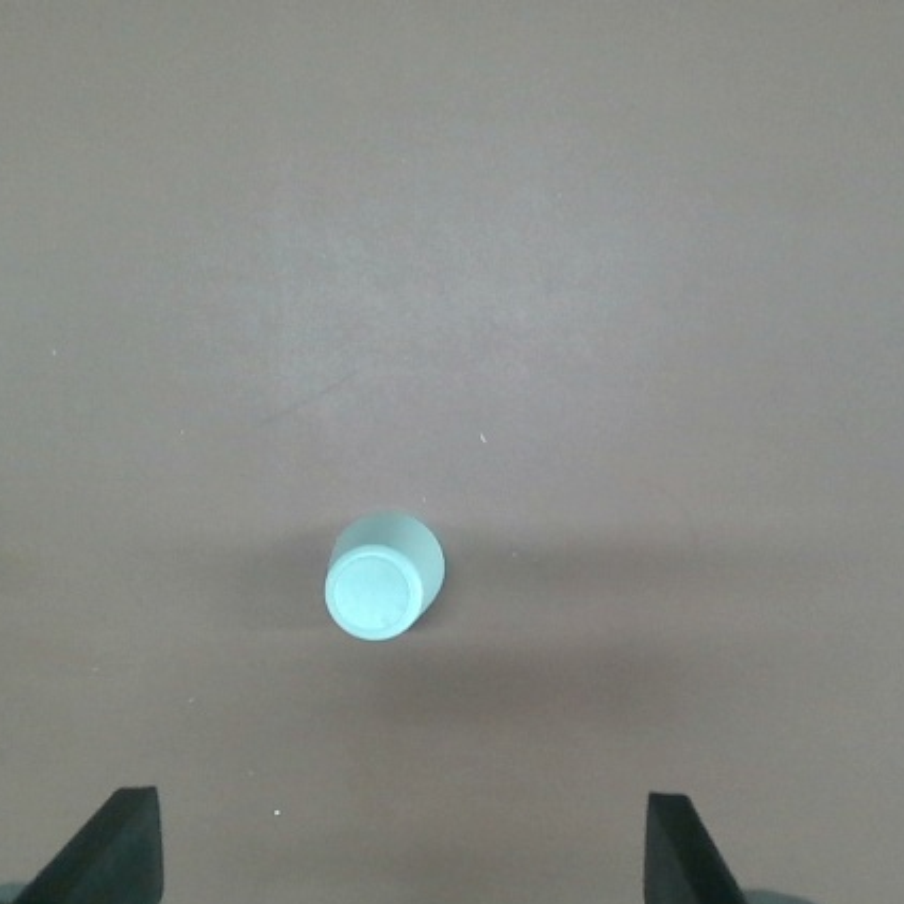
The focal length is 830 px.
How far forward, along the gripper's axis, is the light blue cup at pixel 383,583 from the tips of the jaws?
~30.8 centimetres.

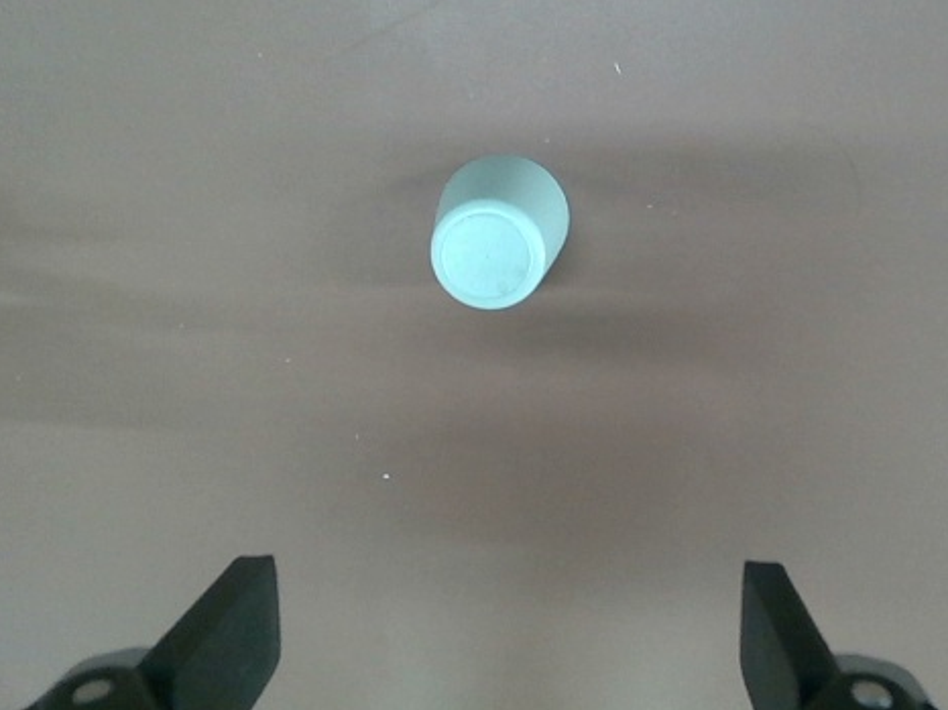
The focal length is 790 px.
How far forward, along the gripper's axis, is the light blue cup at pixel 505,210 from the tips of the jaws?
~22.5 centimetres.

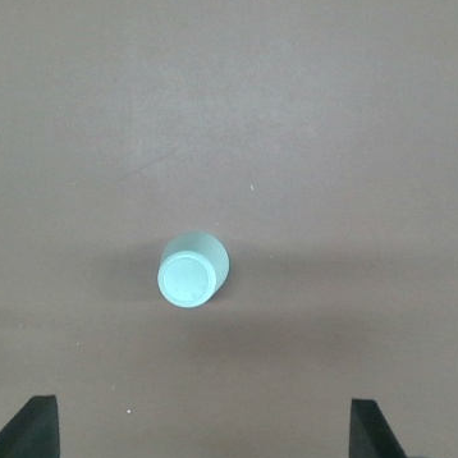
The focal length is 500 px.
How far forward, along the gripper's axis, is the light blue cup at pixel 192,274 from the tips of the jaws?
~31.4 centimetres.

